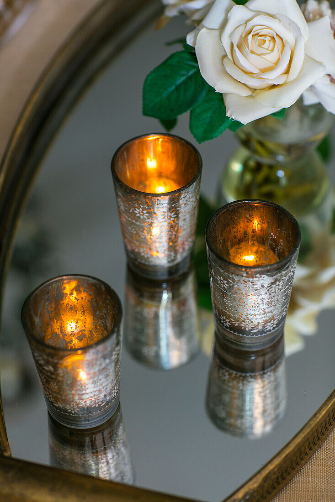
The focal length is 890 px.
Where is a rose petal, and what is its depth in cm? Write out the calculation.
Pixel: (291, 86)
Edge pixels: (262, 104), (324, 65)
Size in pixels = sqrt((324 - 262)**2 + (104 - 65)**2) = 73 px
Actual size ~ 3.9 cm
Depth = focal length * actual size / size in pixels = 890 * 3.9 / 73 = 47.5 cm
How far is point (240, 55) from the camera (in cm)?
47.9
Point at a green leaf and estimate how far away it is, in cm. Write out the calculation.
Pixel: (173, 86)
Edge pixels: (149, 116), (195, 59)
Size in pixels = sqrt((195 - 149)**2 + (116 - 59)**2) = 73 px
Actual size ~ 4.4 cm
Depth = focal length * actual size / size in pixels = 890 * 4.4 / 73 = 53.6 cm
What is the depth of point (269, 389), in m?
0.508
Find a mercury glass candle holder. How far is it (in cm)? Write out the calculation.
Pixel: (76, 347)
Edge pixels: (66, 276), (86, 427)
Size in pixels = sqrt((86 - 66)**2 + (427 - 276)**2) = 152 px
Actual size ~ 7.9 cm
Depth = focal length * actual size / size in pixels = 890 * 7.9 / 152 = 46.3 cm
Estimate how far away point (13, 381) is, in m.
0.515
